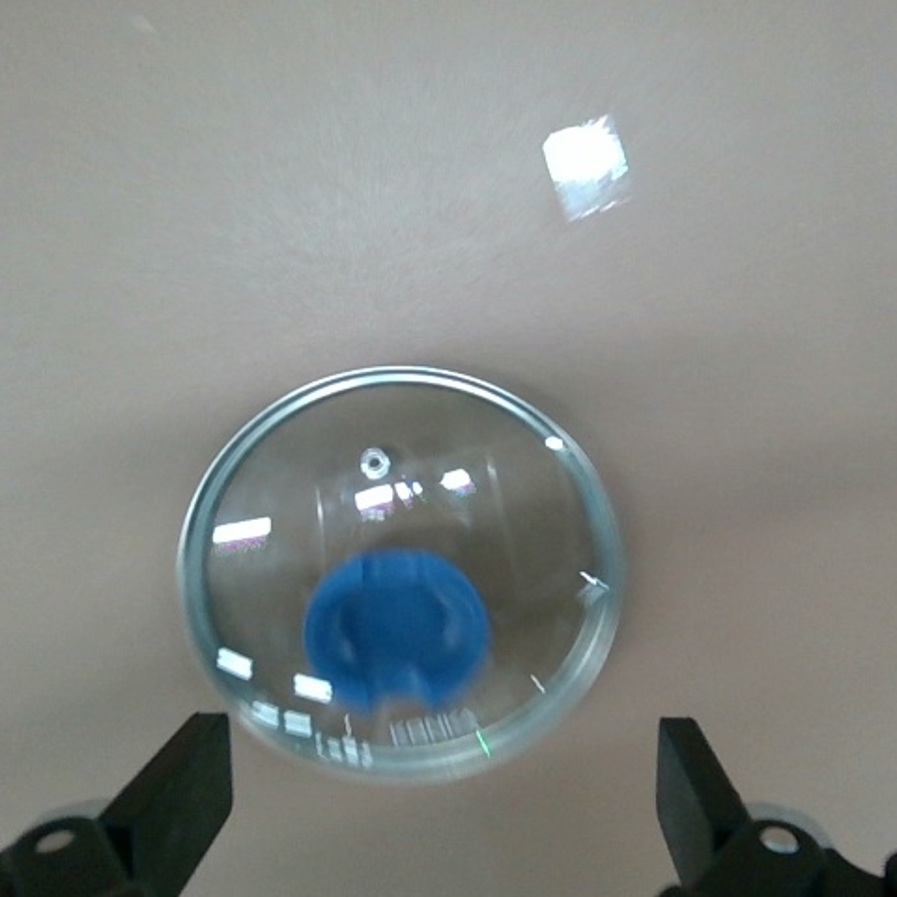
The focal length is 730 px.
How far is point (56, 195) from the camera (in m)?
0.25
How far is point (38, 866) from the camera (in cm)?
9.8
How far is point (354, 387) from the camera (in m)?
0.27
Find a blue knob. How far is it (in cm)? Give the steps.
Pixel: (395, 626)
Opposite edges: (303, 636), (488, 625)
Size in the image = √((488 − 303)² + (636 − 625)²) = 185 px
True size ≈ 6.0 cm
Distance from the camera = focal length × true size ÷ size in the image = 730 × 6.0 ÷ 185 = 23.7 cm
